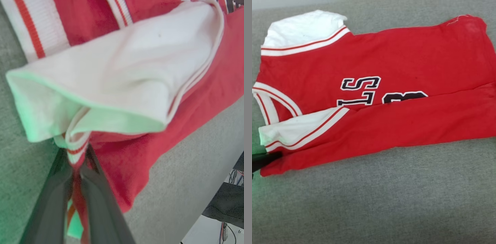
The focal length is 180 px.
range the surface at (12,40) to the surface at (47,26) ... 16 millimeters
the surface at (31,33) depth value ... 66 millimeters
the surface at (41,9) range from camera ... 68 millimeters
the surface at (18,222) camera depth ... 74 millimeters
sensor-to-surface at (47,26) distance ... 70 millimeters
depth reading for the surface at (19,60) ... 63 millimeters
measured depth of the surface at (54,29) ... 72 millimeters
